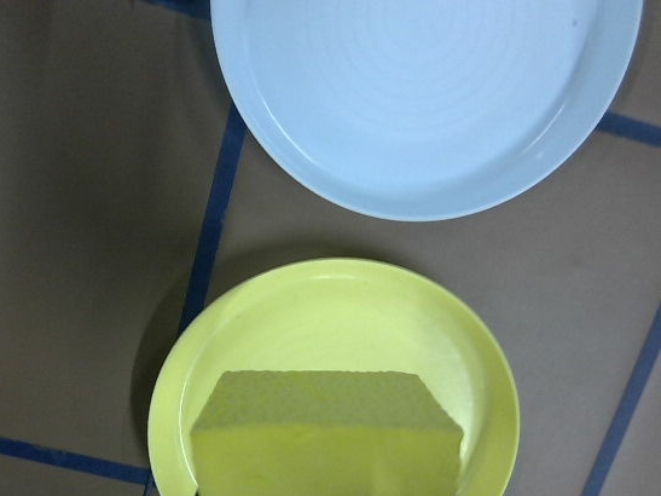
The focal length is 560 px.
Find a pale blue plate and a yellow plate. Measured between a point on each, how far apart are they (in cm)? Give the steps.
Pale blue plate: at (418, 97), depth ≈ 27.5 cm
Yellow plate: at (335, 309), depth ≈ 29.6 cm
Difference in the image plane ≈ 11.2 cm
Depth difference = 29.6 - 27.5 = 2.1 cm
Distance = √(difference in the image plane² + depth difference²) = √(11.2² + 2.1²) = 11.4 cm
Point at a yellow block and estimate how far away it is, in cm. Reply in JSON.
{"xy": [328, 471], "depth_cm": 12.6}
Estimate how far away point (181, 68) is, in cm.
27.0
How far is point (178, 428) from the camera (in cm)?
30.3
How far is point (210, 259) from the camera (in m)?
0.292
